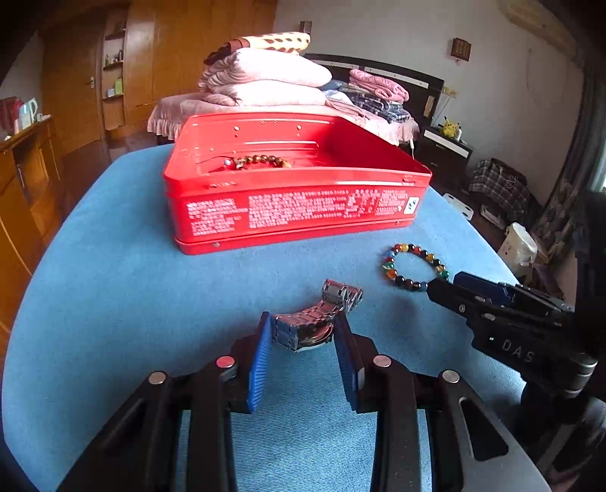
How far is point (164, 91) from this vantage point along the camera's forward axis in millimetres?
2051

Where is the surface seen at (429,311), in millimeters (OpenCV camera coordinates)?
(99, 42, 161)

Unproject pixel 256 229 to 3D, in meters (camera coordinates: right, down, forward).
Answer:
(-0.036, -0.022, 0.176)

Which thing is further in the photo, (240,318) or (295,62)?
(295,62)

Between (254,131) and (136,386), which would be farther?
(254,131)

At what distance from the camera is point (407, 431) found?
1.67 inches

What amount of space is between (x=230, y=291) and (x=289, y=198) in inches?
3.07

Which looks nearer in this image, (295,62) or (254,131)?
(254,131)

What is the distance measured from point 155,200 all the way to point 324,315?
0.224 metres

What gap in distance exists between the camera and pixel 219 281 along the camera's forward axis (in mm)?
157

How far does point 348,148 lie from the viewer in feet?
1.087

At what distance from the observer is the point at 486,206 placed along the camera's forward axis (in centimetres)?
161.5

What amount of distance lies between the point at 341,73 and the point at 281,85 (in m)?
1.907

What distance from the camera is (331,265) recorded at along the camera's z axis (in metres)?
0.183

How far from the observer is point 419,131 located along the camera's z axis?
180.2cm

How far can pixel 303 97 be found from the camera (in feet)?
3.509

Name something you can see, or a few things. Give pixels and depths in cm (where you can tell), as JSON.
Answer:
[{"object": "brown bead bracelet", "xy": [263, 158]}, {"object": "folded band", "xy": [343, 295]}, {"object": "open red tin", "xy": [295, 212], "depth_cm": 17.6}, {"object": "blue-covered table", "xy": [114, 284], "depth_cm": 13.6}, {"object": "silver metal watch", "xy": [303, 331], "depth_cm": 11.0}]

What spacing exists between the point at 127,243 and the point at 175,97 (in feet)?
6.410
